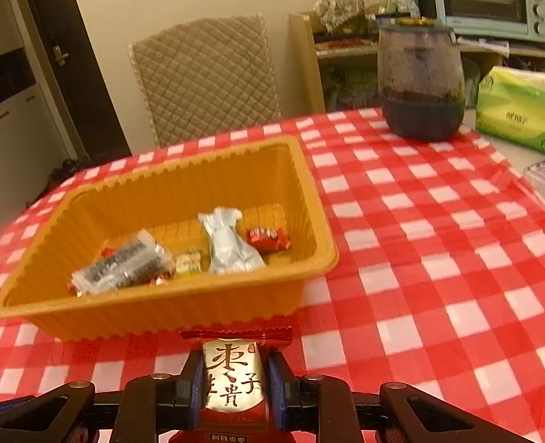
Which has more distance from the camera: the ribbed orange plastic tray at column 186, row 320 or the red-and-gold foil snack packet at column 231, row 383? The ribbed orange plastic tray lies farther out.
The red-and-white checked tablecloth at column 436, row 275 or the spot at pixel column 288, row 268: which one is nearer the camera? The spot at pixel column 288, row 268.
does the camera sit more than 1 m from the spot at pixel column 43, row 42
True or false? true
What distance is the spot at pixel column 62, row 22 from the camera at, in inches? The spot at pixel column 62, row 22 sits about 94.4 in away.
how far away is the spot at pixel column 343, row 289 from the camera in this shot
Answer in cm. Maybe 28.2 cm.
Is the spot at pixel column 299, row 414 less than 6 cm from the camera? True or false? false
